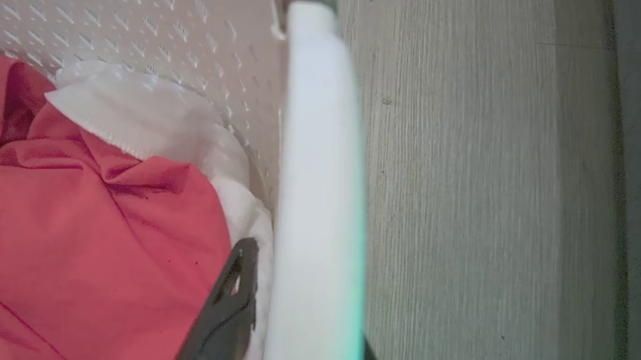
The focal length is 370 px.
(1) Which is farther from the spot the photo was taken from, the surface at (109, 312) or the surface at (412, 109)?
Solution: surface at (412, 109)
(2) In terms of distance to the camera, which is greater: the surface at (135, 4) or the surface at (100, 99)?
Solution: surface at (100, 99)
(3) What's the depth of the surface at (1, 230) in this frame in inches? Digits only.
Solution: 5.4
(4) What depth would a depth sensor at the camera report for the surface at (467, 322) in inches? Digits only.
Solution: 9.7
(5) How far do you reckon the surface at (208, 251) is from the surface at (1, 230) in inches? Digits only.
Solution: 3.5
